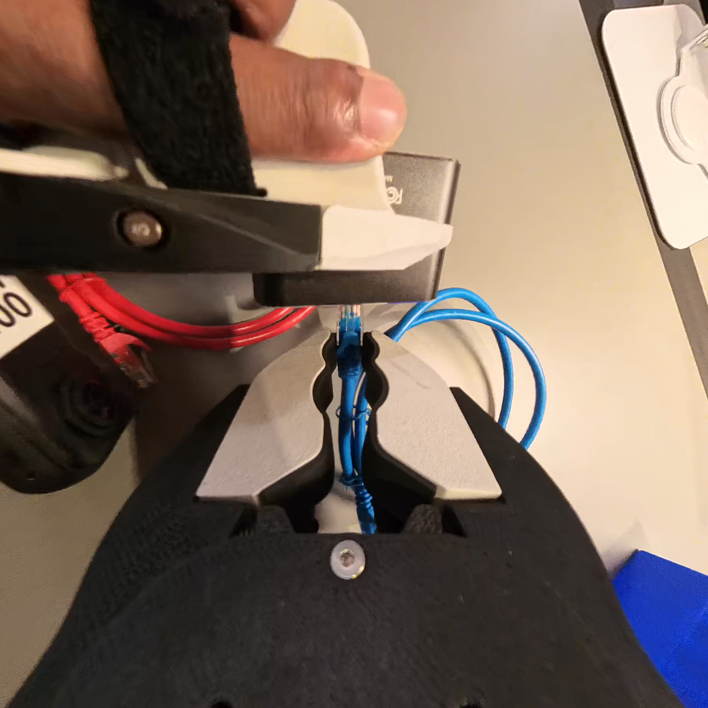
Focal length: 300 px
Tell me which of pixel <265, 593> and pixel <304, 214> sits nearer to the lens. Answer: pixel <265, 593>
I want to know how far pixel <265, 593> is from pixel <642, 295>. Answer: around 374 mm
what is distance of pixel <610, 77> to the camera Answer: around 272 mm
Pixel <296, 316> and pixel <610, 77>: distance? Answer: around 368 mm
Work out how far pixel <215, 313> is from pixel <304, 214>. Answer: around 115 mm
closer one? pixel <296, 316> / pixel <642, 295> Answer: pixel <296, 316>
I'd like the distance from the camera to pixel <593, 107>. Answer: around 264 mm
